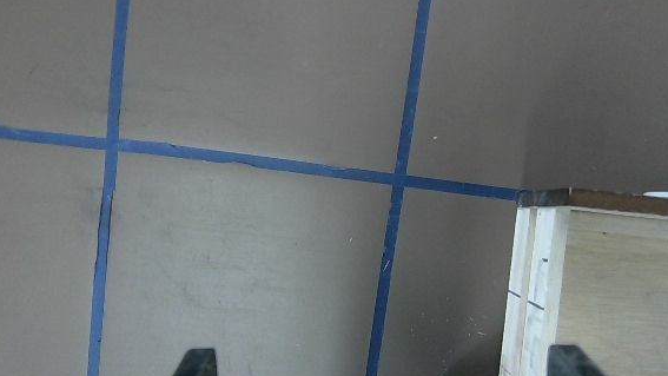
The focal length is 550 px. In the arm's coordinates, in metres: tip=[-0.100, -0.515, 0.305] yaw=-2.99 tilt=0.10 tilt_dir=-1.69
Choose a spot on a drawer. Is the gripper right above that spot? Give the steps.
Drawer: pixel (616, 328)
Going straight down, the gripper lands at: (355, 227)
Error right in the picture ≈ 0.155 m
Error up in the picture ≈ -0.049 m
Picture right, in the arm's axes = (cos(yaw), sin(yaw)) = (cos(-2.99), sin(-2.99)) = (-0.989, -0.151)
Picture up, in the arm's axes = (-sin(yaw), cos(yaw)) = (0.151, -0.989)
Move = error right × picture right + error up × picture up = 0.155 × (-0.989, -0.151) + (-0.049) × (0.151, -0.989) = (-0.161, 0.025) m
Target = tip + move = (-0.100, -0.515) + (-0.161, 0.025) = (-0.261, -0.490) m
Length of the move = √((-0.161)² + 0.025²) = 0.163 m
Lined up (within 0.02 m)? 0.163 ≥ 0.02, so no
